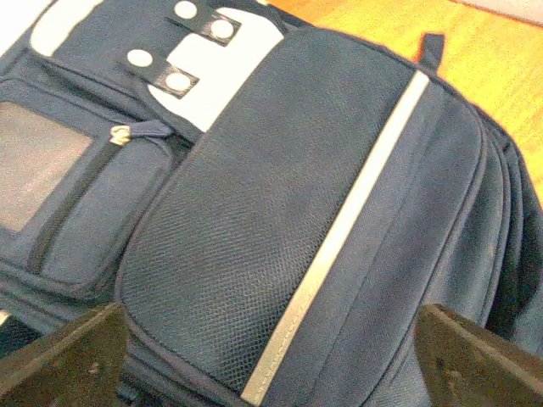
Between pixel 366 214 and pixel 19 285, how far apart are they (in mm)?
212

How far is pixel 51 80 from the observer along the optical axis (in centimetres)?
26.1

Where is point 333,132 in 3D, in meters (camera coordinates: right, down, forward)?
(0.041, -0.045, 0.207)

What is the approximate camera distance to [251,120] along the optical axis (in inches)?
8.32

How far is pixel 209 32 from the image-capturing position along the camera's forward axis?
0.844ft

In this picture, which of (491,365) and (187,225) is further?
(187,225)

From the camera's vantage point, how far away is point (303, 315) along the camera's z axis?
0.165 m

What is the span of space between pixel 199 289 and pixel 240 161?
0.078m

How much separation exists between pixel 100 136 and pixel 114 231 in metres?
0.078

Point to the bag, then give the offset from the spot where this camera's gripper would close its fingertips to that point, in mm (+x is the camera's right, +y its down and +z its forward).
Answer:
(254, 212), offset (-8, -30, 91)

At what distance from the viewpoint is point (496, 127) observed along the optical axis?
0.758 feet

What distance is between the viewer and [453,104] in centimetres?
22.0

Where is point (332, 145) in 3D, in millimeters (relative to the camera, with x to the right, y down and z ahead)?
(39, -37, 204)

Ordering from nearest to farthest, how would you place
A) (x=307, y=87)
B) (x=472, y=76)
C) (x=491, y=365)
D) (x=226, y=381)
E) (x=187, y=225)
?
(x=491, y=365) → (x=226, y=381) → (x=187, y=225) → (x=307, y=87) → (x=472, y=76)

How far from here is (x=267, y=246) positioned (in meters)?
0.178

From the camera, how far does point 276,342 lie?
0.527 ft

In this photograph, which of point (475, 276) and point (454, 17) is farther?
point (454, 17)

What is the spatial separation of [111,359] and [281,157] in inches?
5.56
